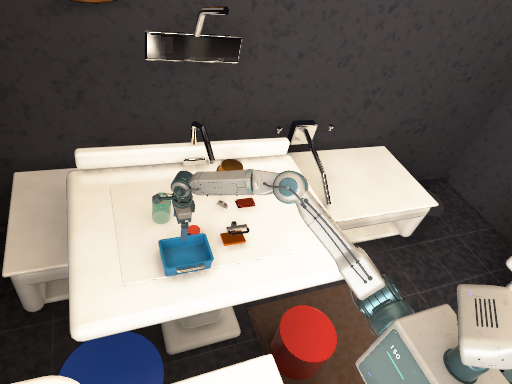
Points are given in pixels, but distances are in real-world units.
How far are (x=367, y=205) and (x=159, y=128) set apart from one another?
55.98 inches

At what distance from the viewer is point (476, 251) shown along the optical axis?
10.401 feet

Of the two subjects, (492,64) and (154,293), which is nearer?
(154,293)

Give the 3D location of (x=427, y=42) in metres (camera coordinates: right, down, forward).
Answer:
(1.177, -1.026, 2.509)

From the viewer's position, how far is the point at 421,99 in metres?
2.898

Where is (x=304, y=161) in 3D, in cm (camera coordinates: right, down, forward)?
(34.9, -22.0, 263.4)

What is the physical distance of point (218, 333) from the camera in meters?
2.117

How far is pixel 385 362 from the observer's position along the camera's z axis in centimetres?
95.0

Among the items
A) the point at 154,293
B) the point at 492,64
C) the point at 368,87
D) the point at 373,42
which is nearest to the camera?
the point at 154,293

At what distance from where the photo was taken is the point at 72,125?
79.71 inches

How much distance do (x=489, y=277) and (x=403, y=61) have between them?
1.874m

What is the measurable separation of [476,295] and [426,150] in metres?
2.954

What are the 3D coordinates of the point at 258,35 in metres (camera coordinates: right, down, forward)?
(0.014, -0.874, 2.041)

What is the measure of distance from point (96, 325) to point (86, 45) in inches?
51.58

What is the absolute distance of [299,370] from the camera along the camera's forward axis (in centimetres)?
197.0

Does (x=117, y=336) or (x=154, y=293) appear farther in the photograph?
(x=117, y=336)

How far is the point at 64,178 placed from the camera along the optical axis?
205.3 centimetres

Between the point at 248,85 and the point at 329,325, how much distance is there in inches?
58.63

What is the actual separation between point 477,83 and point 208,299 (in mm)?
2893

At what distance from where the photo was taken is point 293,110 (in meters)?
2.511

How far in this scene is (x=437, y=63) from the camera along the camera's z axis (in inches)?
105.64

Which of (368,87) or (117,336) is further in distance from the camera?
(368,87)

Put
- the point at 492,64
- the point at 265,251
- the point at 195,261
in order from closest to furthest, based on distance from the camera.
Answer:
the point at 195,261
the point at 265,251
the point at 492,64
